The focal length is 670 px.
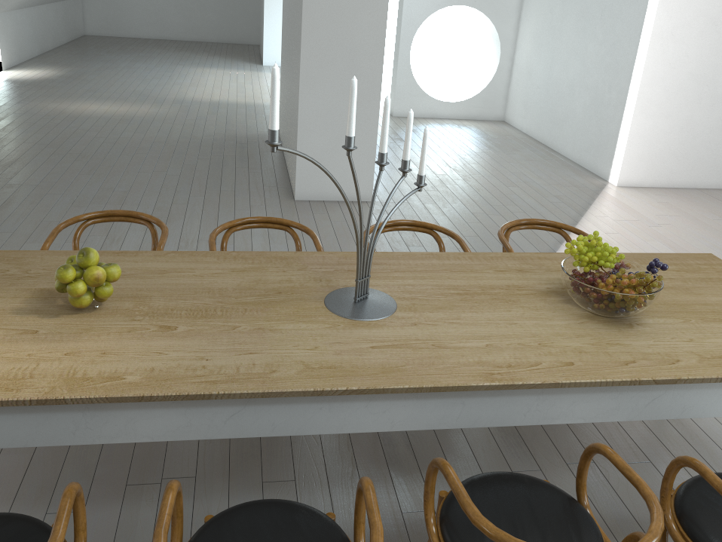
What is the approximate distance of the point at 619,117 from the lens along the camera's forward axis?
23.3 ft

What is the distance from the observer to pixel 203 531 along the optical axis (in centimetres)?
182

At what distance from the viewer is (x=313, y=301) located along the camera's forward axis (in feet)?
7.91

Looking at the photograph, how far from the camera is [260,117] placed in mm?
9108

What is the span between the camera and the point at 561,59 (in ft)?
27.5

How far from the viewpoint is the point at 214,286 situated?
2.47 metres

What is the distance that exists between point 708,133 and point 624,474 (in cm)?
637

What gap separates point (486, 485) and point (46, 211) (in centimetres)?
442

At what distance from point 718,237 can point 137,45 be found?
1377 cm

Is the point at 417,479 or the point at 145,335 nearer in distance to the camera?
the point at 145,335

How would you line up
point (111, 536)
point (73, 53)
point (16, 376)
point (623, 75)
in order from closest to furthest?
point (16, 376) → point (111, 536) → point (623, 75) → point (73, 53)

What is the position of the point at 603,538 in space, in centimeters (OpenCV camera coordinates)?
(70, 77, 196)

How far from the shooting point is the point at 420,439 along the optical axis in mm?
3017

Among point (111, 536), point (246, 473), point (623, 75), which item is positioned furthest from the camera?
point (623, 75)

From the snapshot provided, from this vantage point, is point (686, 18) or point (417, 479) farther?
point (686, 18)

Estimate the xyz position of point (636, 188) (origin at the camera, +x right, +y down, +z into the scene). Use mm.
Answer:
(2950, -881, 7150)

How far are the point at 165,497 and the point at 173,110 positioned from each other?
8243 millimetres

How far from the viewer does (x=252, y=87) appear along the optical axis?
11.3 meters

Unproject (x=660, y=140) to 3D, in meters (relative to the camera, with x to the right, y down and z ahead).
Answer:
(3.17, -1.38, 7.04)

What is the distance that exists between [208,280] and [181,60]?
12459mm

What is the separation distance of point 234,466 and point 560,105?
7.02 meters

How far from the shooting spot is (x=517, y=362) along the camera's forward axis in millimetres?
2133

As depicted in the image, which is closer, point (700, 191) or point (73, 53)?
point (700, 191)
